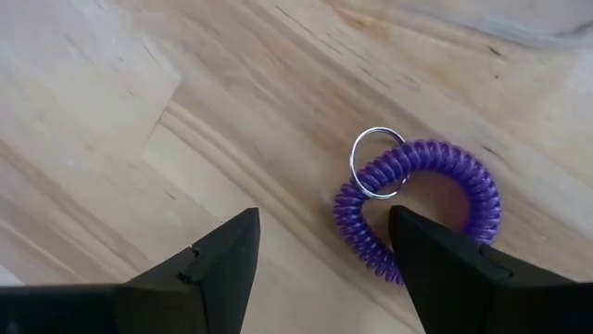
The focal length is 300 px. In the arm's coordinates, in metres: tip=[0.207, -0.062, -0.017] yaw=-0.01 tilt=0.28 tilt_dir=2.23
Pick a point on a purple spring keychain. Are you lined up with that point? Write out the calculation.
Purple spring keychain: at (422, 209)
Where the gripper would land: (328, 219)
Gap right in the picture ≈ 0.032 m
Gap up in the picture ≈ 0.005 m
Picture right, in the arm's axes = (cos(yaw), sin(yaw)) = (cos(-0.01), sin(-0.01)) = (1.000, -0.010)
Picture up, in the arm's axes = (-sin(yaw), cos(yaw)) = (0.010, 1.000)
Move = gap right × picture right + gap up × picture up = 0.032 × (1.000, -0.010) + 0.005 × (0.010, 1.000) = (0.032, 0.005) m
Target = tip + move = (0.207, -0.062) + (0.032, 0.005) = (0.239, -0.057) m
Length of the move = √(0.032² + 0.005²) = 0.032 m
Lined up (within 0.02 m)? 0.032 ≥ 0.02, so no
